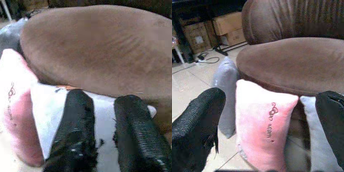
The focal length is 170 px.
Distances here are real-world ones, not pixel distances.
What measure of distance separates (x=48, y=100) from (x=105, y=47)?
20.4 centimetres

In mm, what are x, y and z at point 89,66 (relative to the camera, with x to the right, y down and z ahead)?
(8, -46, 411)

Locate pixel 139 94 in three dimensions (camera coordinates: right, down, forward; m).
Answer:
(0.115, 0.018, 0.366)

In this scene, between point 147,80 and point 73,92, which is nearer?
point 73,92

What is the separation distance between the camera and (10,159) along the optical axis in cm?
67.7

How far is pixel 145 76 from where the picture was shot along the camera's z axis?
0.376m

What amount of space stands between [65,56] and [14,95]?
0.561 ft

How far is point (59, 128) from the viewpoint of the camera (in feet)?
0.237

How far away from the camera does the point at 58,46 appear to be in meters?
0.483

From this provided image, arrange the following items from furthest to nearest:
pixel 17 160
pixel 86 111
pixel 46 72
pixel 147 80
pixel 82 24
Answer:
pixel 17 160
pixel 82 24
pixel 46 72
pixel 147 80
pixel 86 111

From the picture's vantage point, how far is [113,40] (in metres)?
0.460

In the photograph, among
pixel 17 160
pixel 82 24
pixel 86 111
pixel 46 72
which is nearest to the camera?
pixel 86 111

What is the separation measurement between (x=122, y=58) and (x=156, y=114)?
6.13 inches

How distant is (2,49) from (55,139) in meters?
0.715

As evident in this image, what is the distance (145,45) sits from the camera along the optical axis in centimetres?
44.2

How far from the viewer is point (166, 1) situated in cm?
61.1

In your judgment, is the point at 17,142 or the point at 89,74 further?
the point at 17,142

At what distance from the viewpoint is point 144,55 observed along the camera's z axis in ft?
1.352

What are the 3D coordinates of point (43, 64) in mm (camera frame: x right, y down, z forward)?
(-117, -60, 474)

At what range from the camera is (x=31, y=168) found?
2.096ft

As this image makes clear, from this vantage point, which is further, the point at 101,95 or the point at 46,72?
the point at 46,72

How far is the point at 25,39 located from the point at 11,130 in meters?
0.303

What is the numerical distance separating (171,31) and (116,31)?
0.182 metres
